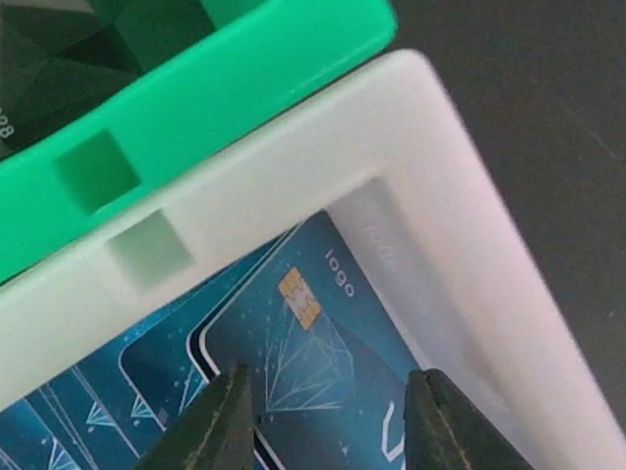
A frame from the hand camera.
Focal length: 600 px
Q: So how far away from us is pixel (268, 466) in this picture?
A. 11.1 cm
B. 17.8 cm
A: A. 11.1 cm
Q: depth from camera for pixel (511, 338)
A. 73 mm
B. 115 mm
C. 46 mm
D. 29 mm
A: A. 73 mm
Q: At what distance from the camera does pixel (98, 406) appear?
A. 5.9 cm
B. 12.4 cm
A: B. 12.4 cm
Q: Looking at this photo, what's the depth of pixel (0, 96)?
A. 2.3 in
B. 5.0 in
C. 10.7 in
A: B. 5.0 in
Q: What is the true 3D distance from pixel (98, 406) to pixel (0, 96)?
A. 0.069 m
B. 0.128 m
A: A. 0.069 m
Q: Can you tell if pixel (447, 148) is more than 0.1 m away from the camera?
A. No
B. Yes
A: A. No
